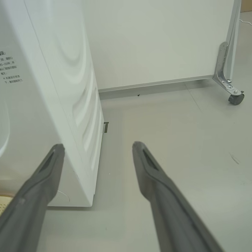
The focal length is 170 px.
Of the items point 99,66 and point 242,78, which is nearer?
point 99,66

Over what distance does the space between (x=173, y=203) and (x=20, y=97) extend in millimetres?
271

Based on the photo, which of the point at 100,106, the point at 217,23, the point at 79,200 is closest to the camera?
the point at 79,200

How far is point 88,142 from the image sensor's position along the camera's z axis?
0.507m

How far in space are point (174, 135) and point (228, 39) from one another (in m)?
0.527

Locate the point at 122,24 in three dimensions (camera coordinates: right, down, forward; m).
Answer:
(-0.015, -0.437, 0.747)

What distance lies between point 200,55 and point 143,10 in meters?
0.352

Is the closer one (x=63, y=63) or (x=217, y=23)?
(x=63, y=63)

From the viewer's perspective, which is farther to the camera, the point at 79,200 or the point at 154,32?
the point at 154,32

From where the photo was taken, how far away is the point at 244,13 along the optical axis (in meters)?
2.002

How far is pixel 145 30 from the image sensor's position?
776mm

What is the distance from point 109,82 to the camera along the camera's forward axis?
0.903 m

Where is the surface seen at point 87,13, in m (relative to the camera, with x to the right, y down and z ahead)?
(-0.160, -0.471, 0.704)

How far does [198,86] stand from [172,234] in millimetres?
1046

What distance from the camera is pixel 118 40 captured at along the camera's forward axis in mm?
786

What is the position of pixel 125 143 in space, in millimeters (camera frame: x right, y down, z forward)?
(-3, 74, 724)

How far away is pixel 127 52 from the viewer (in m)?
0.823

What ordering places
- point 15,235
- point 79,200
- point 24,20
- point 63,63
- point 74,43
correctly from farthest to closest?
point 79,200 > point 74,43 > point 63,63 > point 24,20 > point 15,235

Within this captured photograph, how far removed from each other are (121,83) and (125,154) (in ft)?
1.341

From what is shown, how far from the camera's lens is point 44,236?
455 mm

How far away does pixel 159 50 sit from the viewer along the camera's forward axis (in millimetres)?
839

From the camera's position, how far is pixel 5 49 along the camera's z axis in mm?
209

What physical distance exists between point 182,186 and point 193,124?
311 mm
